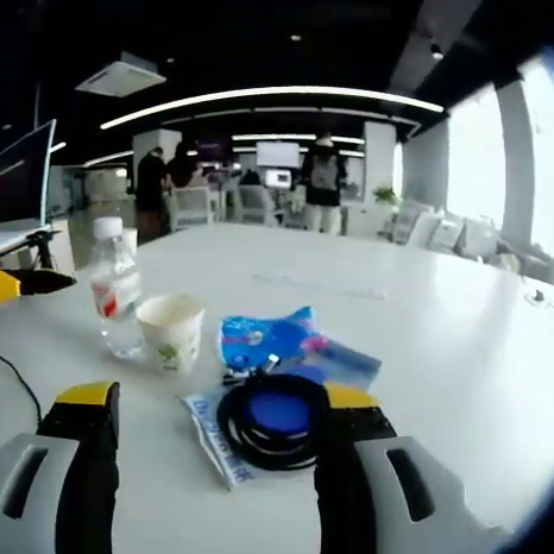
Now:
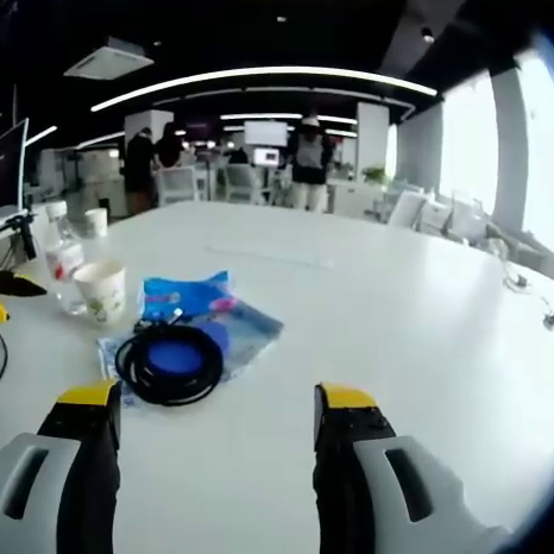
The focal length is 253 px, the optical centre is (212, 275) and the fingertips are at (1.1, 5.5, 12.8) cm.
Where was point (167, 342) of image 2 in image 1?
[268, 396]
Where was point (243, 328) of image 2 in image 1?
[337, 370]
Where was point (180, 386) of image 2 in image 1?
[295, 449]
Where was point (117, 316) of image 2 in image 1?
[192, 364]
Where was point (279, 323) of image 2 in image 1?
[377, 362]
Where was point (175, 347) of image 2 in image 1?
[278, 401]
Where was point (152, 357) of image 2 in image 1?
[256, 415]
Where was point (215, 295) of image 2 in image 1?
[301, 334]
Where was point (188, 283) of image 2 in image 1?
[271, 321]
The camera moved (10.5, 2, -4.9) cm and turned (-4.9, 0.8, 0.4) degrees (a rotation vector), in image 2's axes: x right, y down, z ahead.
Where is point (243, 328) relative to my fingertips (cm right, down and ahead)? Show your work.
Same point in image 1: (337, 370)
Lens distortion: too large to triangulate
Estimated depth ~ 31.5 cm
Right of the camera = (x - centre x) * depth / focal length = (243 - 212) * 31.5 / 253 = 3.9 cm
Down from the camera = (y - centre y) * depth / focal length = (328 - 275) * 31.5 / 253 = 6.6 cm
From the fingertips = (right, down, depth) - fingertips = (3.9, 6.6, 31.5) - (1.1, 5.5, 12.8) = (2.8, 1.1, 18.7) cm
Between the fingers? no
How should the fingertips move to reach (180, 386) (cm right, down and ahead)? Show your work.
Same point in image 1: (295, 449)
Lens distortion: too large to triangulate
Estimated depth ~ 22.7 cm
Right of the camera ~ -3.2 cm
Down from the camera ~ 10.8 cm
From the fingertips = (right, down, depth) - fingertips = (-3.2, 10.8, 22.7) - (1.1, 5.5, 12.8) = (-4.3, 5.3, 9.9) cm
Between the fingers? no
